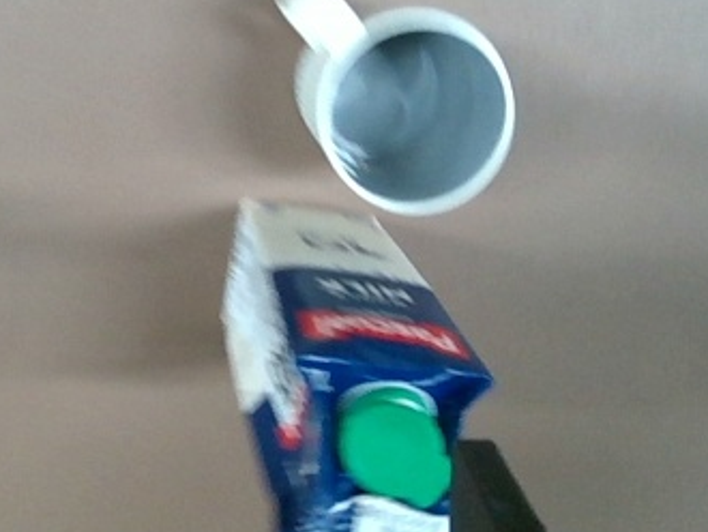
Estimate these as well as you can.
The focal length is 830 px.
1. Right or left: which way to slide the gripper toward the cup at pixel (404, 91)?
I'd say right.
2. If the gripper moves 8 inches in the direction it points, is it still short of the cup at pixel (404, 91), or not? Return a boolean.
true
